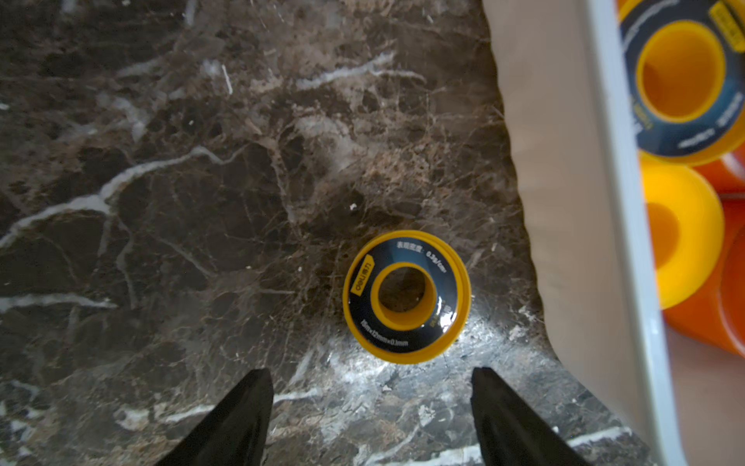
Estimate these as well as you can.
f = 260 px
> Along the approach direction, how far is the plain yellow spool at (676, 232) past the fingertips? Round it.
3 cm
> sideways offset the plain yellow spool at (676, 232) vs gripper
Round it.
Right: 13 cm
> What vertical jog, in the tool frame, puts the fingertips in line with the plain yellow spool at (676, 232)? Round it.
Up: 4 cm
